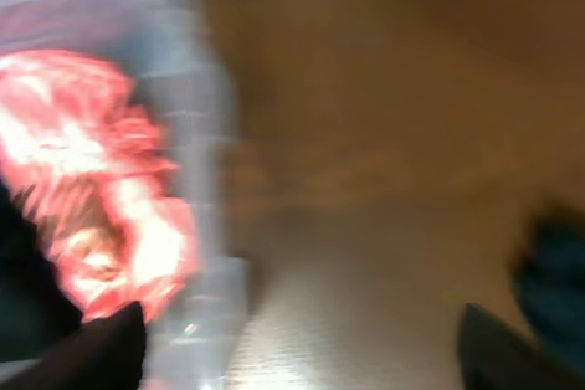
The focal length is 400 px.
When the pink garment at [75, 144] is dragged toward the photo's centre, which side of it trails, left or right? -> left
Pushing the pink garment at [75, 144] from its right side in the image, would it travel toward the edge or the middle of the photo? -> the edge
